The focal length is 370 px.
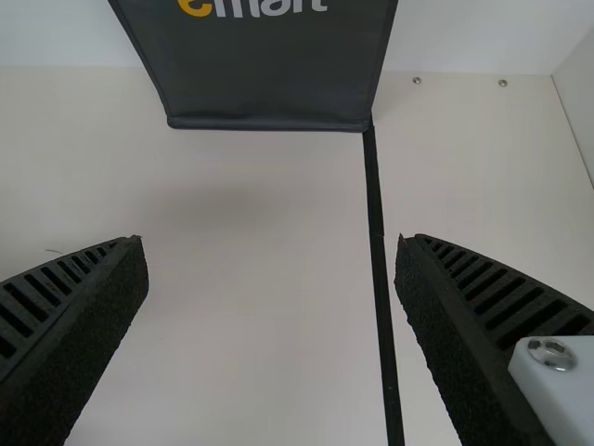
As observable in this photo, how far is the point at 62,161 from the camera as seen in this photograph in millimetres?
511

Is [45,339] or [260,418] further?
[260,418]

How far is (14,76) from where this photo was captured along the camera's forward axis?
0.577m

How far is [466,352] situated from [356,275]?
379 millimetres

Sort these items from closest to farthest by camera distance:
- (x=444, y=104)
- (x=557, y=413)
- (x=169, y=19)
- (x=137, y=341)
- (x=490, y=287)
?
(x=557, y=413) → (x=490, y=287) → (x=169, y=19) → (x=137, y=341) → (x=444, y=104)

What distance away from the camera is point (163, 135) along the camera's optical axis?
1.744 ft

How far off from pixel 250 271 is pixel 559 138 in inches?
19.36

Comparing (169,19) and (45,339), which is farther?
(169,19)

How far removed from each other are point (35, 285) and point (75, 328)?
0.061ft

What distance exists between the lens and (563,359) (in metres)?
0.061

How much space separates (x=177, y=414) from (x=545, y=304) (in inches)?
15.68

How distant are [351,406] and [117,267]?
359 millimetres

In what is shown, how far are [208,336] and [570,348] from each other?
39.7cm

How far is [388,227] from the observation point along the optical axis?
1.554 feet

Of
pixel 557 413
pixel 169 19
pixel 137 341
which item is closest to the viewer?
pixel 557 413

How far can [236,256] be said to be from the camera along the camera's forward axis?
0.455 m

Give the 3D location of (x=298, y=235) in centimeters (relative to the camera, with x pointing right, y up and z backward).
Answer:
(0.1, -1.7, -46.7)

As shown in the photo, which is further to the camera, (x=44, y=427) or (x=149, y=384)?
(x=149, y=384)

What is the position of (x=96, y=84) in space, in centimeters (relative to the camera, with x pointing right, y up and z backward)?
(-32.0, 21.9, -57.2)

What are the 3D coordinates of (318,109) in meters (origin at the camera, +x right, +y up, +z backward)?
(0.029, 0.158, -0.509)

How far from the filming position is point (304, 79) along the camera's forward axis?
458 millimetres

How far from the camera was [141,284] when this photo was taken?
11.0cm

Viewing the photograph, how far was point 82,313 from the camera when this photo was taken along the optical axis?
0.259 ft
